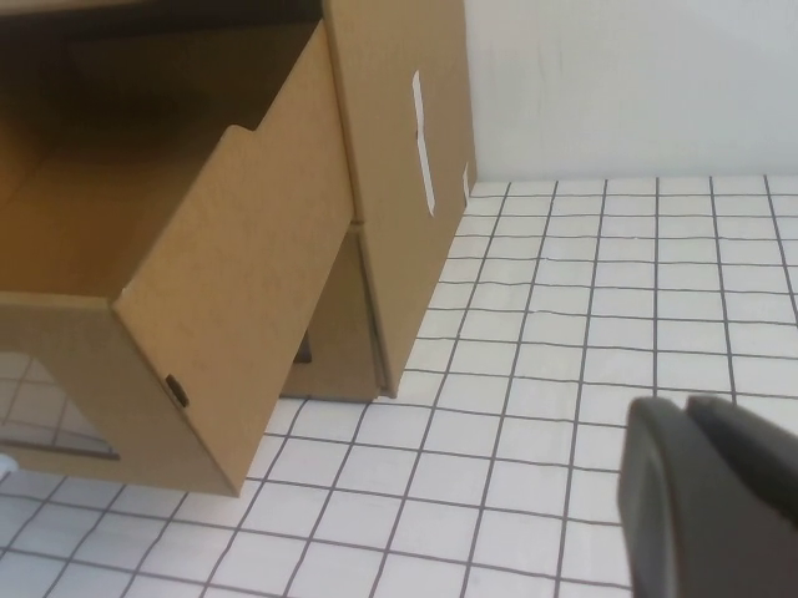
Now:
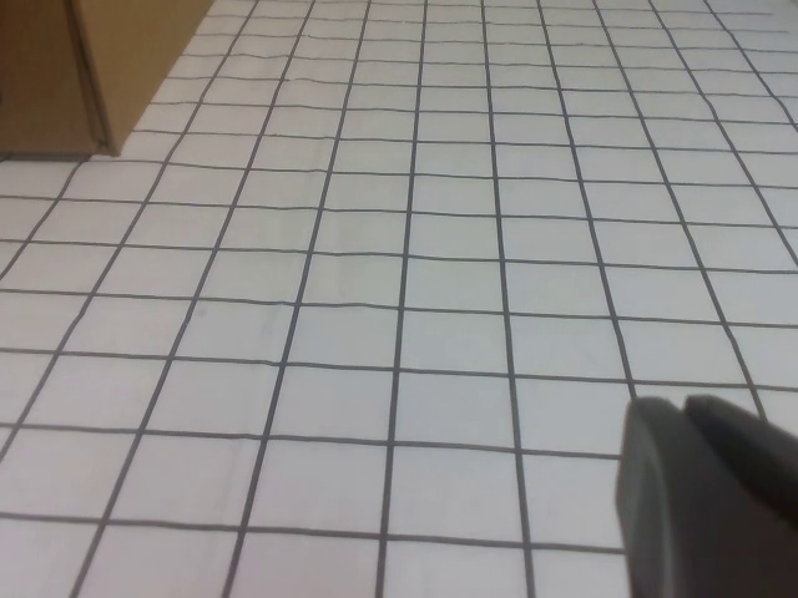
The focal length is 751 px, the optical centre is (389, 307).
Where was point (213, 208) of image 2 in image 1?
[477, 460]
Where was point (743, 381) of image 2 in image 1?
out of view
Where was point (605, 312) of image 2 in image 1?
out of view
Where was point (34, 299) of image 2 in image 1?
[343, 552]
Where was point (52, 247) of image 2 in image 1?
[352, 496]
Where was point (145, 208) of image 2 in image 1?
[420, 457]
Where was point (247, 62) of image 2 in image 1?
[494, 291]
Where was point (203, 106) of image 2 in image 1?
[460, 342]
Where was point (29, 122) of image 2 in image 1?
[330, 376]
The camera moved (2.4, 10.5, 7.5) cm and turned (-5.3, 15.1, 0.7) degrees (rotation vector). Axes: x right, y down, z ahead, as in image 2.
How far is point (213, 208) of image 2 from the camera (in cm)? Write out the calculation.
Match in image 1: (477, 460)
Lens distortion: small
With the camera's turn undone = (477, 460) rotated by (5.3, -15.1, -0.7) degrees = (279, 389)
Disparity in y = 389 - 208 = 181 px
Pixels from centre = 389 - 307 = 82 px
Depth = (focal length * move down - pixels from centre * move ahead) / disparity = (751 * 10.5 - 82 * 7.5) / 181 = (7885.5 - 615) / 181 = 7270.5 / 181 = 40.2 cm
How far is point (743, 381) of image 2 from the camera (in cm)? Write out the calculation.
Match in image 1: out of view, so can't triangulate
Estimated depth: about 30.8 cm
